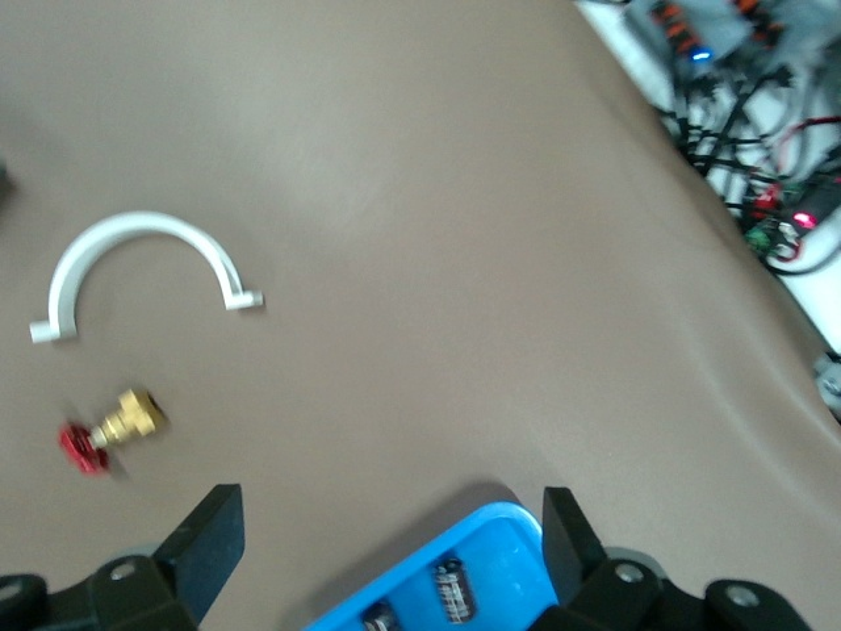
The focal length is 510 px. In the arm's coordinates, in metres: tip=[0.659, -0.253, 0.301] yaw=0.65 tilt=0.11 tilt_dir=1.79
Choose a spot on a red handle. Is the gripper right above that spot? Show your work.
Red handle: pixel (83, 448)
Going straight down, the gripper lands at: (399, 392)
Offset right in the image ~ -0.272 m
Offset up in the image ~ -0.041 m
Image right, in the arm's axes = (cos(yaw), sin(yaw)) = (cos(0.65), sin(0.65)) = (0.796, 0.605)
Image up, in the arm's axes = (-sin(yaw), cos(yaw)) = (-0.605, 0.796)
Move = offset right * image right + offset up * image up = -0.272 * (0.796, 0.605) + (-0.041) * (-0.605, 0.796) = (-0.192, -0.197) m
Goal = tip + move = (0.659, -0.253) + (-0.192, -0.197) = (0.467, -0.450) m
Length of the move = sqrt((-0.192)**2 + (-0.197)**2) = 0.275 m
Lined up (within 0.02 m)? 0.275 >= 0.02, so no
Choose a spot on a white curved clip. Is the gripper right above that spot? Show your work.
White curved clip: pixel (147, 222)
Going straight down, the gripper lands at: (399, 392)
Offset right in the image ~ -0.223 m
Offset up in the image ~ 0.156 m
Image right, in the arm's axes = (cos(yaw), sin(yaw)) = (cos(0.65), sin(0.65)) = (0.796, 0.605)
Image up, in the arm's axes = (-sin(yaw), cos(yaw)) = (-0.605, 0.796)
Move = offset right * image right + offset up * image up = -0.223 * (0.796, 0.605) + 0.156 * (-0.605, 0.796) = (-0.272, -0.011) m
Goal = tip + move = (0.659, -0.253) + (-0.272, -0.011) = (0.387, -0.264) m
Length of the move = sqrt((-0.272)**2 + (-0.011)**2) = 0.272 m
Lined up (within 0.02 m)? 0.272 >= 0.02, so no
